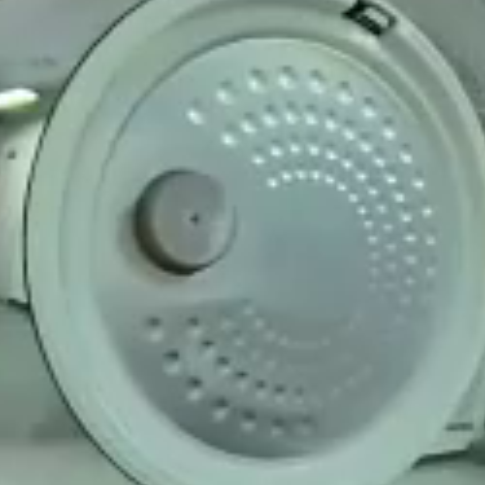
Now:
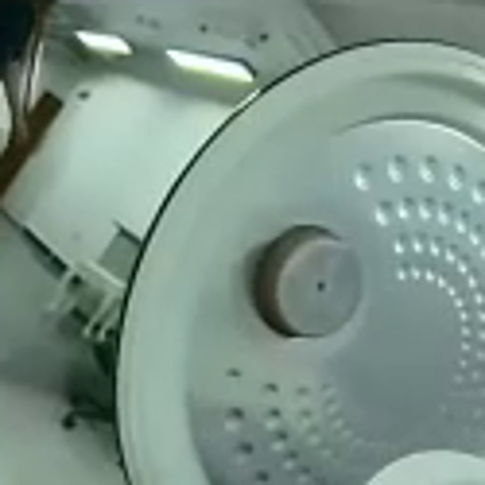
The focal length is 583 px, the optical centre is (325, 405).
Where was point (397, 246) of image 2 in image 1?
[256, 158]
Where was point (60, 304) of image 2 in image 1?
hidden
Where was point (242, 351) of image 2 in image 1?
[152, 300]
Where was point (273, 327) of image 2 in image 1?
[170, 270]
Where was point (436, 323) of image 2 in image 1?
[329, 213]
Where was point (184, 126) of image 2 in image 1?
hidden
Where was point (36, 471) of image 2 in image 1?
out of view
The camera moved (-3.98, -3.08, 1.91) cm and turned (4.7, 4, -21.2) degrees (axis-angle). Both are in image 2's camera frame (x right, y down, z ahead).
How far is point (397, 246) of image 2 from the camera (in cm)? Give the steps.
Same point in image 1: (256, 158)
Lens distortion: too large to triangulate
Estimated depth ≈ 24.2 cm
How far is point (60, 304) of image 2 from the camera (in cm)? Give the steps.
Same point in image 1: hidden, so can't triangulate
Estimated depth ≈ 362.5 cm
